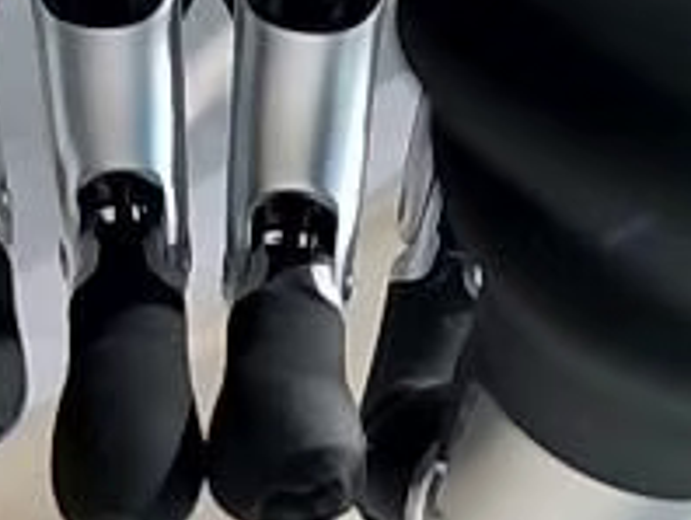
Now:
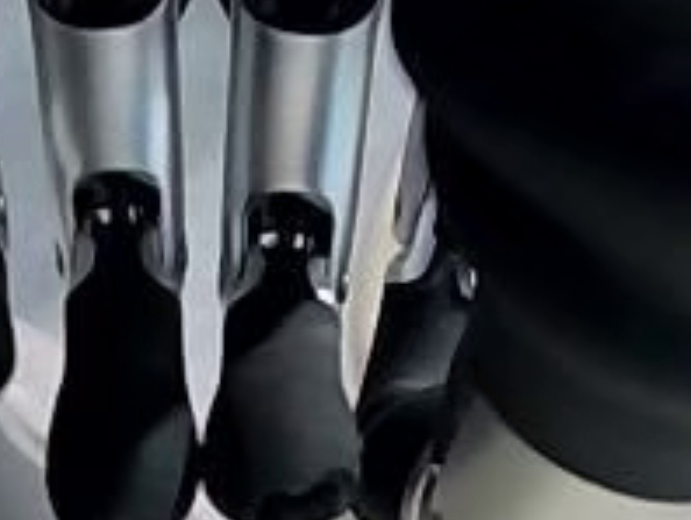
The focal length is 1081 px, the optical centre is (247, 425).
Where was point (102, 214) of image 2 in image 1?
on the gripper
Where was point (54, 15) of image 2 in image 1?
on the gripper
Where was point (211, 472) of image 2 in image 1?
on the gripper
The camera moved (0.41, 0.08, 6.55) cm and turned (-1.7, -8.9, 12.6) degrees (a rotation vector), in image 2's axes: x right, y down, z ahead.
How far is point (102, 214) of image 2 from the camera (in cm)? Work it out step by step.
Match in image 1: it moves with the camera, so can't triangulate
Estimated depth ≈ 13.7 cm
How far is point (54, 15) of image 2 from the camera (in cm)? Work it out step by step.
Match in image 1: it moves with the camera, so can't triangulate
Estimated depth ≈ 12.1 cm
